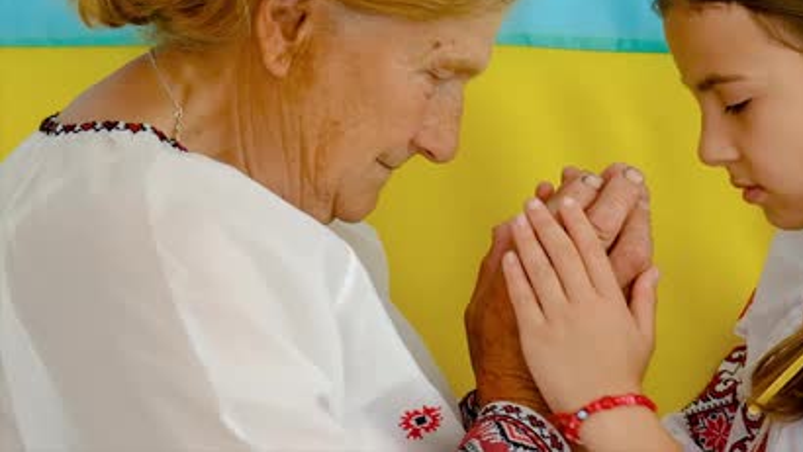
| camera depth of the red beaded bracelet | 1.51 m |
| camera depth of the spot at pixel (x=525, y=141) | 1.89 m |
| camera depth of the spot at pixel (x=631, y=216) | 1.59 m |
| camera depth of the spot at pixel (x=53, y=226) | 1.37 m |
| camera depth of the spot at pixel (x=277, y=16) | 1.43 m |
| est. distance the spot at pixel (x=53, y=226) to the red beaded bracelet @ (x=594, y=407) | 0.36 m |
